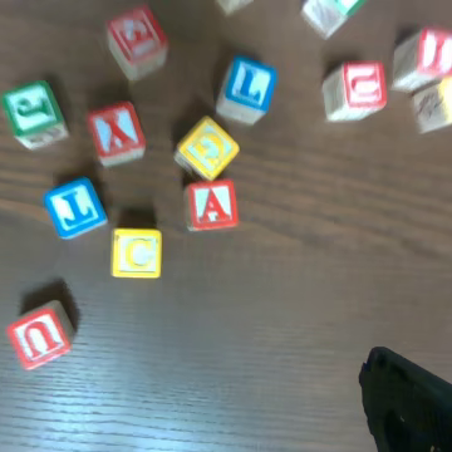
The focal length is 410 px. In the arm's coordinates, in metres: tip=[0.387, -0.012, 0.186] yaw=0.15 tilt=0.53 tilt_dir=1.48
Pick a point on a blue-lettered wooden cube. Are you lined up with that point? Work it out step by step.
Blue-lettered wooden cube: pixel (74, 206)
Spot straight below the gripper: (136, 289)
Gap right in the picture ≈ -0.040 m
Gap up in the picture ≈ 0.055 m
Picture right, in the arm's axes = (cos(yaw), sin(yaw)) = (cos(0.15), sin(0.15)) = (0.989, 0.149)
Picture up, in the arm's axes = (-sin(yaw), cos(yaw)) = (-0.149, 0.989)
Move = gap right · picture right + gap up · picture up = -0.040 · (0.989, 0.149) + 0.055 · (-0.149, 0.989) = (-0.048, 0.048) m
Goal = tip + move = (0.387, -0.012) + (-0.048, 0.048) = (0.339, 0.036) m
Length of the move = √((-0.048)² + 0.048²) = 0.068 m
Lined up (within 0.02 m)? 0.068 ≥ 0.02, so no
